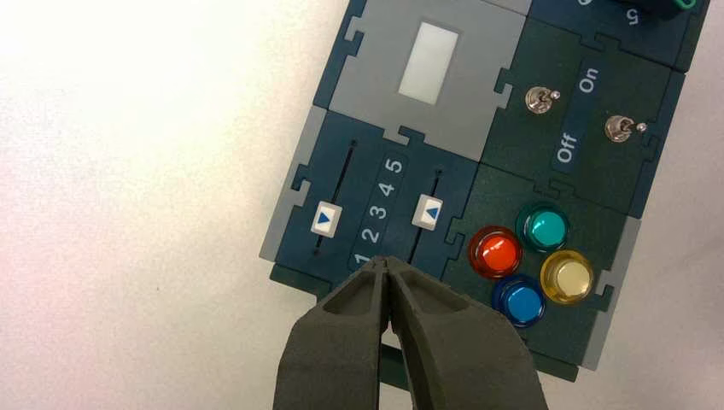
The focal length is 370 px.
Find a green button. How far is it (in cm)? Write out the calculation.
Position in the image: (546, 226)
Opposite edges: (528, 229), (566, 229)
Span in the image = 566 - 528 = 38 px
Actual span: about 2.3 cm
Depth = focal length * actual span / span in the image = 370 * 2.3 / 38 = 22.4 cm
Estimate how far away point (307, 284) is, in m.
0.225
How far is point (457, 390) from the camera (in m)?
0.072
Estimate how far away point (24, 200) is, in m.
0.245
